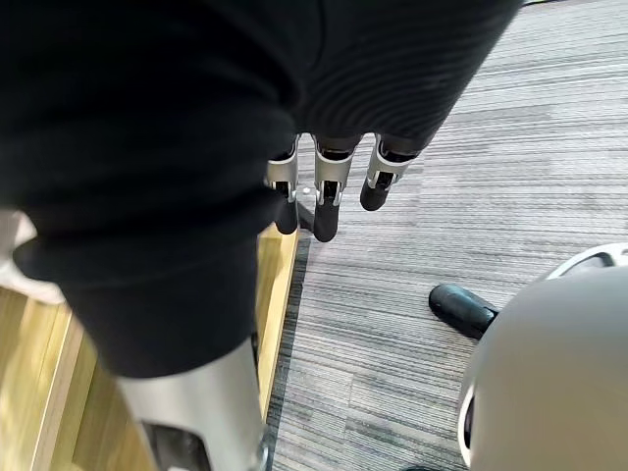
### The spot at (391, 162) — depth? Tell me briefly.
The spot at (391, 162) lies at roughly 12.9 cm from the camera.

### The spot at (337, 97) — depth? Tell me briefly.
The spot at (337, 97) lies at roughly 6.6 cm from the camera.

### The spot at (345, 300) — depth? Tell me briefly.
The spot at (345, 300) lies at roughly 60.9 cm from the camera.

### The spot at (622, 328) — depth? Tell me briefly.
The spot at (622, 328) lies at roughly 11.4 cm from the camera.

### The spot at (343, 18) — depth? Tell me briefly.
The spot at (343, 18) lies at roughly 4.8 cm from the camera.

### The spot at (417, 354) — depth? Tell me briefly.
The spot at (417, 354) lies at roughly 53.1 cm from the camera.

